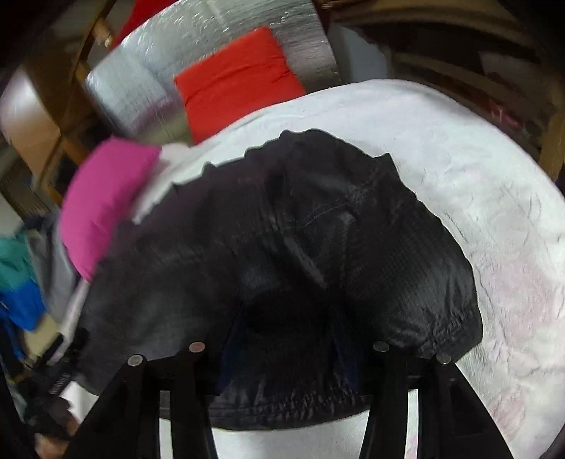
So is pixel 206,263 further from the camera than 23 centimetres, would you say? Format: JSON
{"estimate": false}

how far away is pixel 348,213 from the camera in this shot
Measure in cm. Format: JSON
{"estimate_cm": 14.1}

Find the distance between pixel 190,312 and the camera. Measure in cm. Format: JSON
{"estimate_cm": 13.0}

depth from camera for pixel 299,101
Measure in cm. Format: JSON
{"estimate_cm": 44.3}

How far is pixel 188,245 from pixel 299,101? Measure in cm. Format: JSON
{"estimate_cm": 47.0}

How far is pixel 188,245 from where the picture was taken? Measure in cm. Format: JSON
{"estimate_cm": 15.9}

